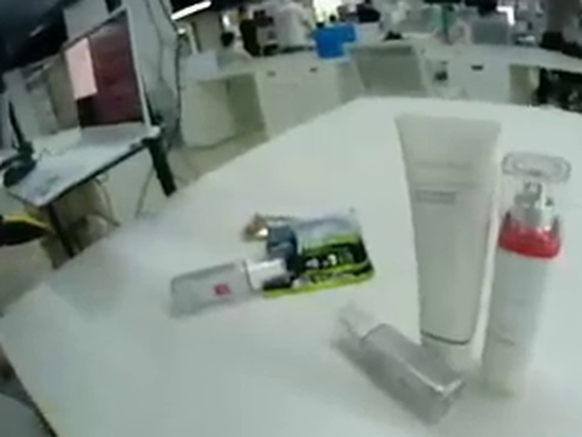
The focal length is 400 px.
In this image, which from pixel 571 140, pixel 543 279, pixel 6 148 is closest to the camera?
pixel 543 279

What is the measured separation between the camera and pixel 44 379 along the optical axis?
355mm

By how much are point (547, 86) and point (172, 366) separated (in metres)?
2.935

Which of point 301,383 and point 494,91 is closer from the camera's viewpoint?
point 301,383

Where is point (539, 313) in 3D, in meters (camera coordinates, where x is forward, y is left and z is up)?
(0.206, -0.152, -0.053)

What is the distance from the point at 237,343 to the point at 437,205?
0.224 m

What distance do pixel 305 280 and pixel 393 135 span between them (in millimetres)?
525

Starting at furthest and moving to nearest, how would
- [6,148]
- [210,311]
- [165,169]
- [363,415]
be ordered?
[6,148]
[165,169]
[210,311]
[363,415]

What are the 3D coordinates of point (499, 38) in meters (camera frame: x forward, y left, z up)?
(3.170, -1.917, 1.791)

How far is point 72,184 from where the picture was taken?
57.9 cm

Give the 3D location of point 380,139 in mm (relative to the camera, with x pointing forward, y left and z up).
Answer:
(820, -186, 171)

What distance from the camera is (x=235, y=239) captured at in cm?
54.0

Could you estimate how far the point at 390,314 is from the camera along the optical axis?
34.7 centimetres

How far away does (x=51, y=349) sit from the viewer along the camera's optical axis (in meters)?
0.400

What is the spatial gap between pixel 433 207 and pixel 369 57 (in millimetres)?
1993

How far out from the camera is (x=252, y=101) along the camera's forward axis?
3.571 m

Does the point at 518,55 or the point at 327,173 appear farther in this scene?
the point at 518,55

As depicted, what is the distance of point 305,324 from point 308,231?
0.168 m

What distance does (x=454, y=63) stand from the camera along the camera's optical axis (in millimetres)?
2159

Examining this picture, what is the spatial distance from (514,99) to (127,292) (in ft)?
7.897

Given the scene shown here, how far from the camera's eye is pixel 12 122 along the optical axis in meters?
1.272

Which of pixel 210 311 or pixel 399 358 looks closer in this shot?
pixel 399 358

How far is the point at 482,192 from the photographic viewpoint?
0.683ft
